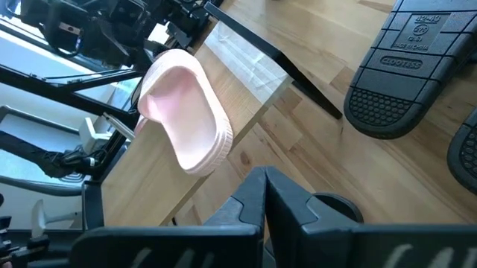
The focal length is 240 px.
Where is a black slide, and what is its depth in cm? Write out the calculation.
Position in the image: (422, 48)
Opposite edges: (374, 41), (446, 82)
Span in the image = √((446 - 374)² + (82 - 41)²) = 83 px
Real span ≈ 9.0 cm
Depth = focal length × real span / span in the image = 240 × 9.0 / 83 = 26.0 cm
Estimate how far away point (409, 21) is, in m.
0.271
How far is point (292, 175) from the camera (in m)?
0.386
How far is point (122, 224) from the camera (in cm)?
38.0
